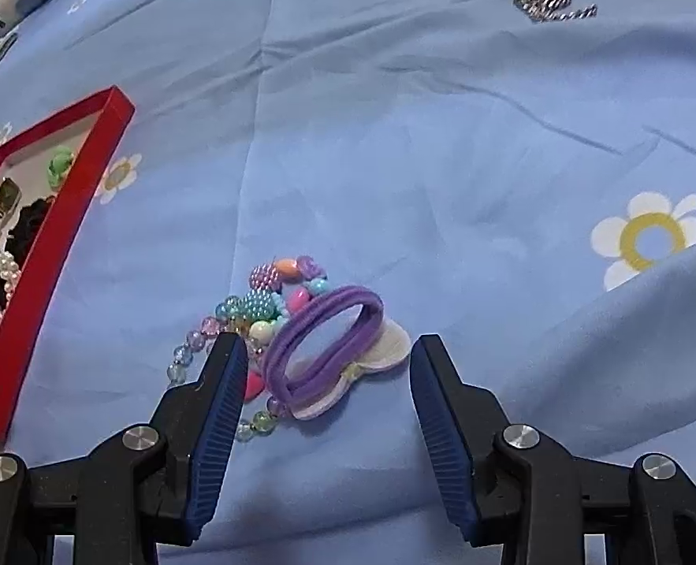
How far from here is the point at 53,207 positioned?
0.914ft

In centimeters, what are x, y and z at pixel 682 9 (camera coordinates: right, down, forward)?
(19.2, -14.3, 19.2)

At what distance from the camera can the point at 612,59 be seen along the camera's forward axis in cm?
19.3

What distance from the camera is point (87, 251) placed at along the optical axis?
28.2 cm

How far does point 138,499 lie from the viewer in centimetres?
6.8

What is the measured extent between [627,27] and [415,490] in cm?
22.8

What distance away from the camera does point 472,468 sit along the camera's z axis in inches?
3.05

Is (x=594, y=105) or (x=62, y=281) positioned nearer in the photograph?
(x=594, y=105)

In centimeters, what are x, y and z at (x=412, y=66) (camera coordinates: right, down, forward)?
(3.7, -11.8, 24.7)

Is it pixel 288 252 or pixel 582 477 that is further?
pixel 288 252

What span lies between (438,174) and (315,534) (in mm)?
152

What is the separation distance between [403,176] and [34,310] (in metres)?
0.236

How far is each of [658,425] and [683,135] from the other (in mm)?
120

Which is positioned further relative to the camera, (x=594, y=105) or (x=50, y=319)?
(x=50, y=319)

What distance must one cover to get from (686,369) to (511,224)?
0.291 feet

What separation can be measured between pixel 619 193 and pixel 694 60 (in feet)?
0.311

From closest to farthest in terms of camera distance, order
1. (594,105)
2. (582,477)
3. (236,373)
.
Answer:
(582,477), (236,373), (594,105)

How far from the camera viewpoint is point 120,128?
342 millimetres

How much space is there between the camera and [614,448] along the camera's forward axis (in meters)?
0.123

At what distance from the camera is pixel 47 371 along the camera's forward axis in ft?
0.792

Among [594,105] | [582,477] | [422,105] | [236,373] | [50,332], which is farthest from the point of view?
[50,332]

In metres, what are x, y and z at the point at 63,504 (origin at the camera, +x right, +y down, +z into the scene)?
(-0.047, 0.040, 0.066)

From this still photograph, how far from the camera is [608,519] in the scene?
7.0 centimetres
